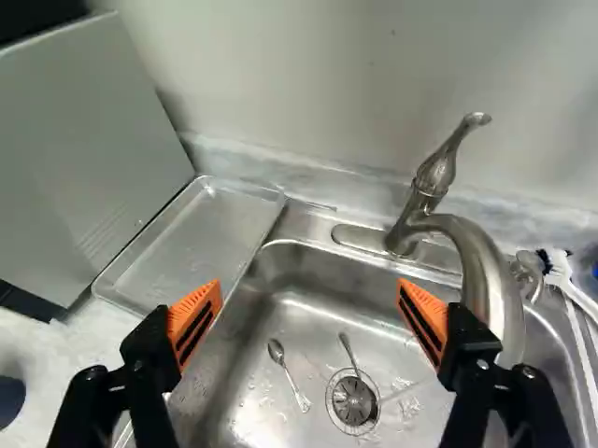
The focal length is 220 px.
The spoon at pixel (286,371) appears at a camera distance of 49 centimetres.
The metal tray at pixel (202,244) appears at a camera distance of 45 centimetres.
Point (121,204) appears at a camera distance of 38 centimetres.
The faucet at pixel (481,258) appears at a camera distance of 19 centimetres.
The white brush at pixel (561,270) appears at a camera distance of 35 centimetres.
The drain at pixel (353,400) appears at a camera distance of 46 centimetres.
